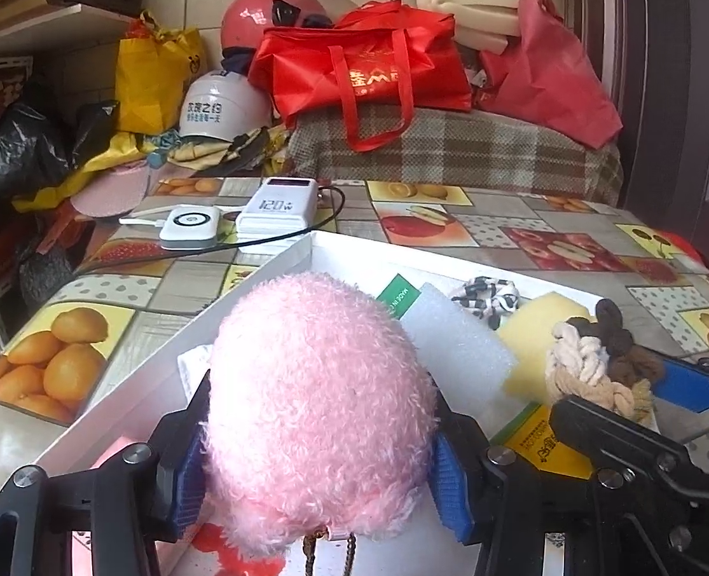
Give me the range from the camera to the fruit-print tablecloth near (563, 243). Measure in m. 0.46 m
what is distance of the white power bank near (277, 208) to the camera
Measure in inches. 15 in
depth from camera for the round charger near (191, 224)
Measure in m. 0.38 m
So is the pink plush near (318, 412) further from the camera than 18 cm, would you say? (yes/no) no
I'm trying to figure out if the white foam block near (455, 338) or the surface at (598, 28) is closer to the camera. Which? the white foam block near (455, 338)
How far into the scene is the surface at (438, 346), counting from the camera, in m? 0.15 m
